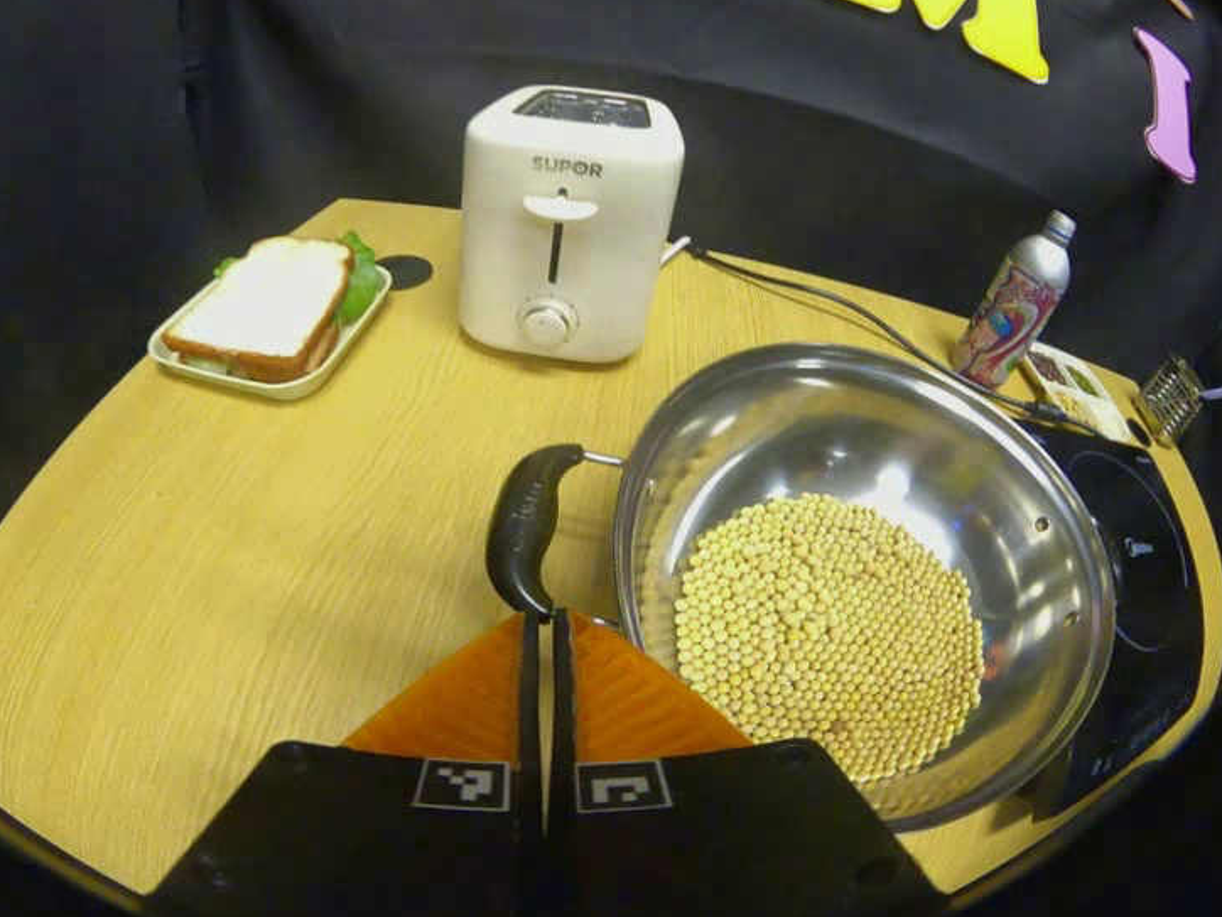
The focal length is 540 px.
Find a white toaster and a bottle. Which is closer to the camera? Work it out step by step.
White toaster: at (574, 149), depth ≈ 24.1 cm
Bottle: at (1003, 335), depth ≈ 33.6 cm
Comparison: 24.1 < 33.6
Closer: white toaster
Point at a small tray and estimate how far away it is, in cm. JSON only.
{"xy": [169, 360], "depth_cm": 28.3}
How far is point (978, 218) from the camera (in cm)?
50.1
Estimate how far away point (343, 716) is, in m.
0.164
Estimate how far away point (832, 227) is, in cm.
55.6
